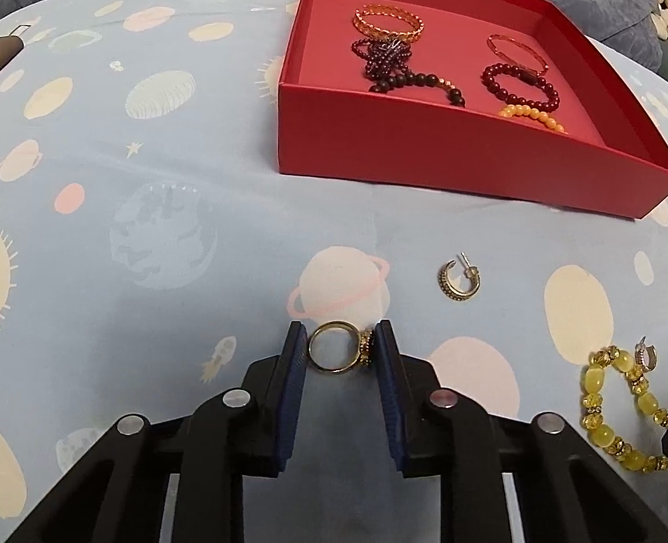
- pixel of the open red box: x=455, y=152
